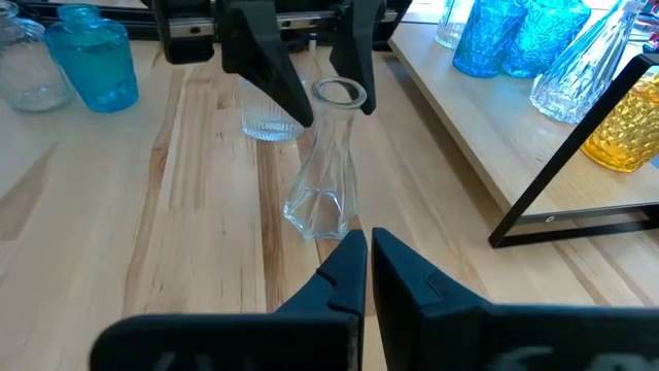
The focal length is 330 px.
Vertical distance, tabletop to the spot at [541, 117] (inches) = 1.8
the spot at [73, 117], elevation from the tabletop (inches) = 0.0
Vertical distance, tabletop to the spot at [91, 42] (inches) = 3.0
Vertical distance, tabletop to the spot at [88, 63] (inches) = 2.3
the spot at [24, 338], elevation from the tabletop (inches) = 0.0
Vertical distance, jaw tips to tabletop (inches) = 5.8
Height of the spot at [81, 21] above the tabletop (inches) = 3.6
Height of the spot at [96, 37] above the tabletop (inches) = 3.1
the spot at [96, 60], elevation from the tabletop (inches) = 2.4
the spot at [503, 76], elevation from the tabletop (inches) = 1.8
